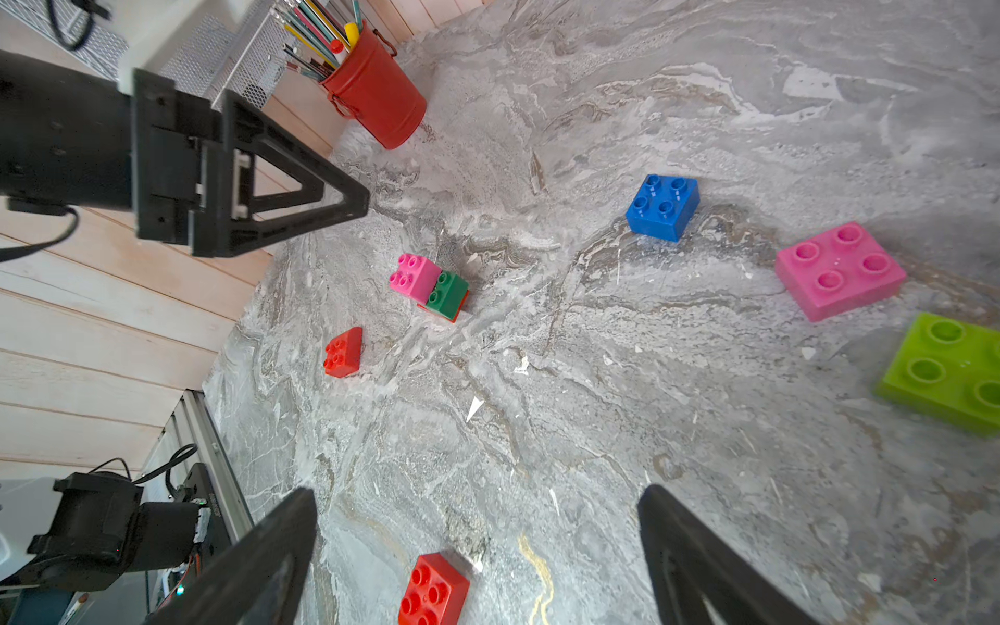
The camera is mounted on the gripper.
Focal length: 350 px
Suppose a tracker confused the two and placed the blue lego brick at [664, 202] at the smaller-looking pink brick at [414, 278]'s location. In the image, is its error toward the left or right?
Left

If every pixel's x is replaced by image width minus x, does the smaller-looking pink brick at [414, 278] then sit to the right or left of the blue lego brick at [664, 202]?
Right

